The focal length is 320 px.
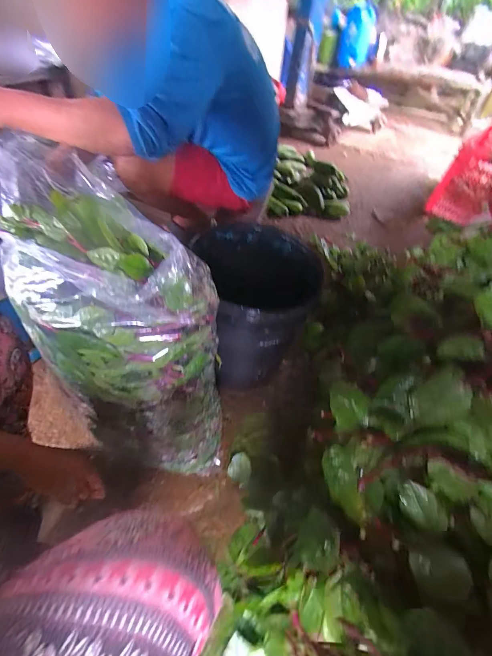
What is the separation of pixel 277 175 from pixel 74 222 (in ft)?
4.187

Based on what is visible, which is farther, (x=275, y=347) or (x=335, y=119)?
(x=335, y=119)

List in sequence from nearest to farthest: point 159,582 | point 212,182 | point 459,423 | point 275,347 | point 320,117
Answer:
1. point 159,582
2. point 459,423
3. point 275,347
4. point 212,182
5. point 320,117

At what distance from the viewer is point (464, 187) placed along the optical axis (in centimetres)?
165.3

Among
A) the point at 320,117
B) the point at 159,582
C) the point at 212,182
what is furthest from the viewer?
the point at 320,117

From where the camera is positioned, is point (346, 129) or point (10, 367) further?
point (346, 129)

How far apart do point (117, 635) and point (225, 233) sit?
0.712m

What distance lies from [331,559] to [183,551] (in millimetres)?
283

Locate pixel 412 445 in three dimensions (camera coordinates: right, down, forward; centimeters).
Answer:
(24.8, 17.5, 47.5)

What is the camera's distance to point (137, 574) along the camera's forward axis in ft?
0.827

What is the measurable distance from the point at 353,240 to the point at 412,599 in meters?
1.486

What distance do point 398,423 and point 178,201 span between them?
90.6 centimetres

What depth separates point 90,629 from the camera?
234 mm

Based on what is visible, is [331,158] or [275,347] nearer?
[275,347]

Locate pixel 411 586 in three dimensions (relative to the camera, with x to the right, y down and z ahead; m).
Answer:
(0.218, 0.341, 0.420)

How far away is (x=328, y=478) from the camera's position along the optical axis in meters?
0.432

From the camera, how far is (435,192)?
1.696m

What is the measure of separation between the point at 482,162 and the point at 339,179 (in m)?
0.685

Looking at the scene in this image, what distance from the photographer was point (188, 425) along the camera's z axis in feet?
2.038

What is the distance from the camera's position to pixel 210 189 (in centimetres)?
111.0

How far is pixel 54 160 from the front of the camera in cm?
53.6

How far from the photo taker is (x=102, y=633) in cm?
23.4

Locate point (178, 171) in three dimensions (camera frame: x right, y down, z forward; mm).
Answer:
(-229, -530, 1080)
